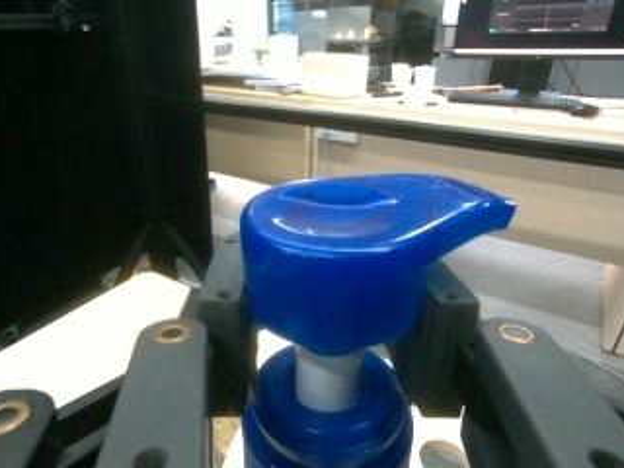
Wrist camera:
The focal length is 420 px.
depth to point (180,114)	1.42 m
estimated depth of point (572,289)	1.81 m
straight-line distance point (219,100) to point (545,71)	1.24 m
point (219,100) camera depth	1.33 m
